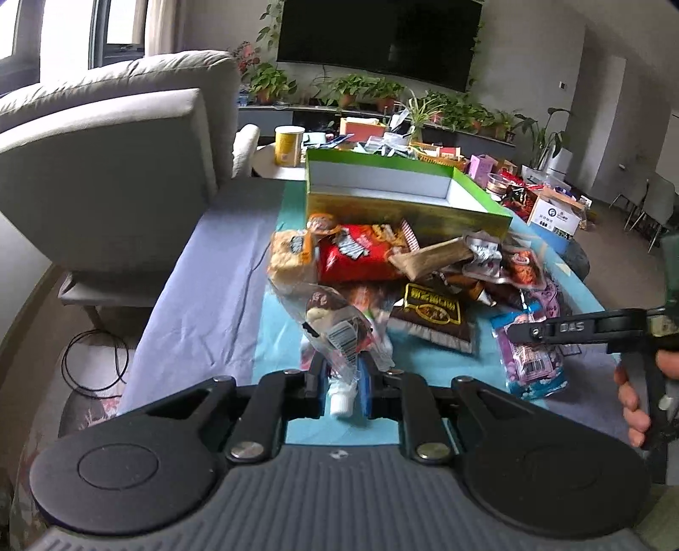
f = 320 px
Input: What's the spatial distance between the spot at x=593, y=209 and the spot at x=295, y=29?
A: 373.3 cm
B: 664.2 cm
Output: A: 373.3 cm
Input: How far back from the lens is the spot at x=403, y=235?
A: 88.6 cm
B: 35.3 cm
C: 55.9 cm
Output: B: 35.3 cm
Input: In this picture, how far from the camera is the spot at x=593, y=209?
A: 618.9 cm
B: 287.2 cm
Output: B: 287.2 cm
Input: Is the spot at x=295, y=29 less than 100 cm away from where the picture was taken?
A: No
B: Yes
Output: A: No
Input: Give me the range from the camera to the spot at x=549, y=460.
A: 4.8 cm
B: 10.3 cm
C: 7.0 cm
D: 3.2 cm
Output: A: 4.8 cm
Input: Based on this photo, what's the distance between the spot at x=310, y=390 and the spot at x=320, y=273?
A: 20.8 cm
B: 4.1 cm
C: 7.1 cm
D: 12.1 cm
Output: A: 20.8 cm
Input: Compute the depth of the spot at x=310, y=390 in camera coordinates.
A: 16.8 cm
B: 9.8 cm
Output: B: 9.8 cm
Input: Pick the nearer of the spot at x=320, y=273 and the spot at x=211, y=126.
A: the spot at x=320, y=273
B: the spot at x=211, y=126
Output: A: the spot at x=320, y=273
